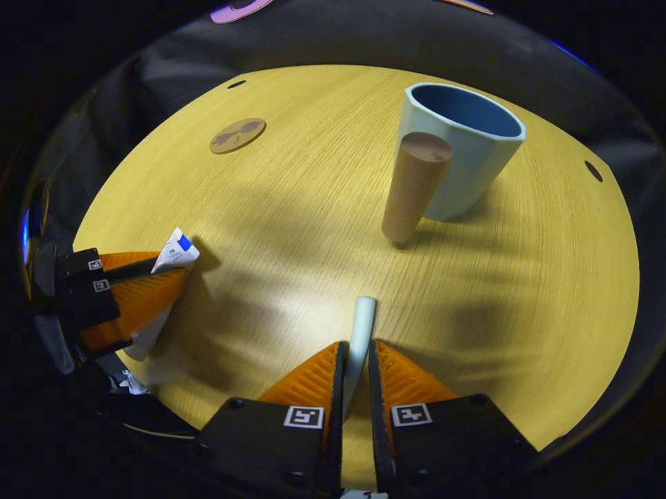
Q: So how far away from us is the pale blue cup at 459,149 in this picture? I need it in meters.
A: roughly 0.089 meters
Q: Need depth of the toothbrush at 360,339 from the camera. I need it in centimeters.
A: roughly 13.1 centimeters
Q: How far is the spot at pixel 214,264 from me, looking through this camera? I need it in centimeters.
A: roughly 17.3 centimeters
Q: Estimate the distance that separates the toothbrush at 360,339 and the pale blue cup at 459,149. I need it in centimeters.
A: roughly 13.9 centimeters
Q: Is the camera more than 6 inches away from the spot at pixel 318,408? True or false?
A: false
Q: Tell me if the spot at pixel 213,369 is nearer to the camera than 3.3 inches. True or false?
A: false
